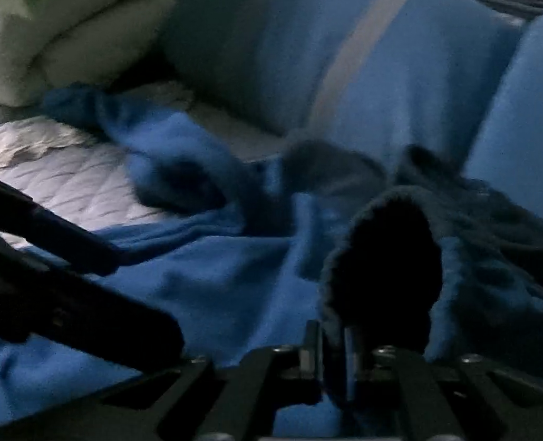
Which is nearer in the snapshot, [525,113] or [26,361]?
[26,361]

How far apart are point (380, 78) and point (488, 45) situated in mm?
156

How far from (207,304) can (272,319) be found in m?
0.046

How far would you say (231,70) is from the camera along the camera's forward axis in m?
0.611

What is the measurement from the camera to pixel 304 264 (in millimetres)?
285

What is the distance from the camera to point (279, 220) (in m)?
0.332

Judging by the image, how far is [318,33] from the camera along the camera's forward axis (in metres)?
0.521

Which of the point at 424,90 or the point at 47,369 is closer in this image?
the point at 47,369

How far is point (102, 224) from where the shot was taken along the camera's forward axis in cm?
34.9

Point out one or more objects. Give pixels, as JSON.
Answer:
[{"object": "sleeve cuff", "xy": [385, 271]}]

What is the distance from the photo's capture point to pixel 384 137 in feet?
1.566

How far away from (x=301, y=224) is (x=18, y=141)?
41.0 cm

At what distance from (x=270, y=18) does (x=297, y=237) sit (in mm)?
420

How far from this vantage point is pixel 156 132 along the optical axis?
354 millimetres

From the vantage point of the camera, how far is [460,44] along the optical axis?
42.9cm

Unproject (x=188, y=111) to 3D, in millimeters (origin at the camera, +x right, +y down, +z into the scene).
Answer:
(-144, -184, 639)

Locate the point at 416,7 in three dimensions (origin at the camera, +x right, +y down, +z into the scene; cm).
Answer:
(18.6, -29.6, 45.1)

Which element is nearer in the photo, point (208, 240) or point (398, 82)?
point (208, 240)
